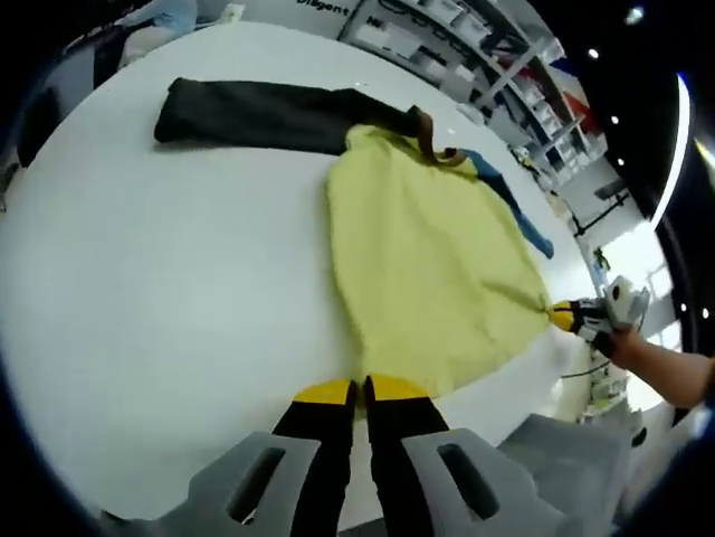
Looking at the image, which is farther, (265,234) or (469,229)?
(469,229)

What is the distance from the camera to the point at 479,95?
184.8cm

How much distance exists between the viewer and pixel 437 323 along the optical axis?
16.3cm

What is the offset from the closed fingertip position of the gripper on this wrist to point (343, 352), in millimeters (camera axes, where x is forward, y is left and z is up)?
(8, 8, 0)

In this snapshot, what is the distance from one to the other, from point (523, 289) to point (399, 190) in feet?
0.666

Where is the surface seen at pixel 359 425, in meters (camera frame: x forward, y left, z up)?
(0.114, 0.002, -0.090)

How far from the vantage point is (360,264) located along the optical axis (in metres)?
0.155

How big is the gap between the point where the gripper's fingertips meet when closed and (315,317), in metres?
0.034

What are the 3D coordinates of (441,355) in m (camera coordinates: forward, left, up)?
(0.153, -0.056, -0.062)

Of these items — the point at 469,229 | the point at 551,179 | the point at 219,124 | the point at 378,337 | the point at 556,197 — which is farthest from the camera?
the point at 556,197

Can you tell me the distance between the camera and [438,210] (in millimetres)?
228

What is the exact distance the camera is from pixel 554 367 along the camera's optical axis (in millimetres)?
261

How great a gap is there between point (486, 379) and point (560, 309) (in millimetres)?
225

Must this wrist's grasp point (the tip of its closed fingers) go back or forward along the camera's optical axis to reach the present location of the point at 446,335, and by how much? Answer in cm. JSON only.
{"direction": "forward", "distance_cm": 3.8}

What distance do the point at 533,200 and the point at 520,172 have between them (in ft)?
0.748

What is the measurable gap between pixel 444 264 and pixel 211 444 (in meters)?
0.209

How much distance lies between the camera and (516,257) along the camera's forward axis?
0.280 metres

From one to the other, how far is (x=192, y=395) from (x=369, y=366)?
10.0 cm

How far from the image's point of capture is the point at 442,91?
5.286 ft

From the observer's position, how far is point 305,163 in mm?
189

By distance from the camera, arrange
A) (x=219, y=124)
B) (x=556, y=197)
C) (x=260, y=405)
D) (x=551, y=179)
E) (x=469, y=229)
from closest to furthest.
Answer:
(x=260, y=405) → (x=219, y=124) → (x=469, y=229) → (x=551, y=179) → (x=556, y=197)

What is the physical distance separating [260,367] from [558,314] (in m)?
0.390

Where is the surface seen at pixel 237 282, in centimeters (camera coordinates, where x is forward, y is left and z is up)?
(12.1, 7.1, -0.9)

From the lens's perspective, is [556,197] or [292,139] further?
[556,197]

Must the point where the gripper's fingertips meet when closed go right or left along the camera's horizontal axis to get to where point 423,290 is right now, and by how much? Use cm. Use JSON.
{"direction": "right", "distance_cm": 4.8}

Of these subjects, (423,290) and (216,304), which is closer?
(216,304)

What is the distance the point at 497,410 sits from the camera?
0.553ft
